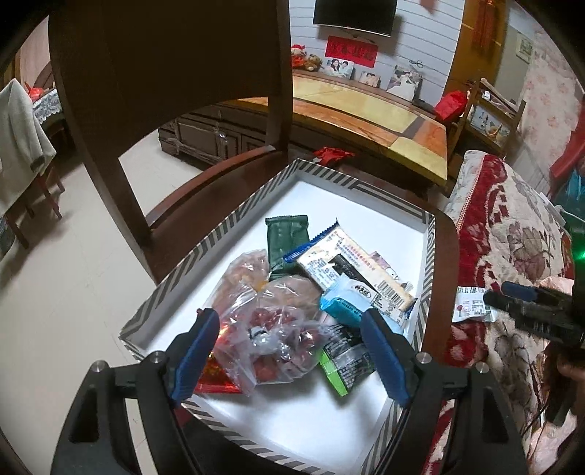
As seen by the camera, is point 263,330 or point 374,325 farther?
point 263,330

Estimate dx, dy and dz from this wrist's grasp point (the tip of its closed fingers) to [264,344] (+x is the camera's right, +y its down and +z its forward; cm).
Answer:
(-1.5, 2.1, -0.4)

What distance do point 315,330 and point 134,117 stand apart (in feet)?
0.900

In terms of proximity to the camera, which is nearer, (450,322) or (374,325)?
(374,325)

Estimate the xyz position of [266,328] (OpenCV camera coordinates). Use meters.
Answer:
(-0.014, 0.048, 0.134)

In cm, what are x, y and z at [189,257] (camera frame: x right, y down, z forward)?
(-9.3, 0.6, 19.5)

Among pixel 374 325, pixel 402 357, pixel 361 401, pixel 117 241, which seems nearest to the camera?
pixel 402 357

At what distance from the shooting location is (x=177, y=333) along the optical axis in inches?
7.10

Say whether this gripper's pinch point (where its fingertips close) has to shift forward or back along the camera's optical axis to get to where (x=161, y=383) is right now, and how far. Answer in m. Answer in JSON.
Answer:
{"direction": "back", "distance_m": 0.074}

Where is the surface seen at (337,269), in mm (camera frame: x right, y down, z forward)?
(43, 16, 198)

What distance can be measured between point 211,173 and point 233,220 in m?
0.158

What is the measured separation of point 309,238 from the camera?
26.8 centimetres

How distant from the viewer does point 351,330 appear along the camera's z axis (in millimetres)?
164

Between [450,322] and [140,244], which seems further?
[140,244]

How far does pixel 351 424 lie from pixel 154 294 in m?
0.201

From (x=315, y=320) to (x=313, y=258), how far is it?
0.061 m

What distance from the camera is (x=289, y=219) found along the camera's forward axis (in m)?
0.272

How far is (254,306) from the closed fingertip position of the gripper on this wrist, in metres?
0.035

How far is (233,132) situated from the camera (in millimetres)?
761

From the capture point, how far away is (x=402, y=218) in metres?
0.295

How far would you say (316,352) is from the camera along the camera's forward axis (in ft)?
0.482

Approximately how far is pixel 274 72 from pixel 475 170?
1.836ft

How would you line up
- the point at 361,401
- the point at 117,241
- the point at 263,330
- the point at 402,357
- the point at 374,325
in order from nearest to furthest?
the point at 402,357 < the point at 374,325 < the point at 263,330 < the point at 361,401 < the point at 117,241

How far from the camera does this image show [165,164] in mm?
1103

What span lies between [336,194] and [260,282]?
0.202 meters

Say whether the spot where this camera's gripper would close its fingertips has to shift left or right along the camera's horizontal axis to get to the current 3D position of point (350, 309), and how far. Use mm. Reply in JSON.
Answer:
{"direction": "right", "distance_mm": 44}

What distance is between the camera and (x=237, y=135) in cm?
76.0
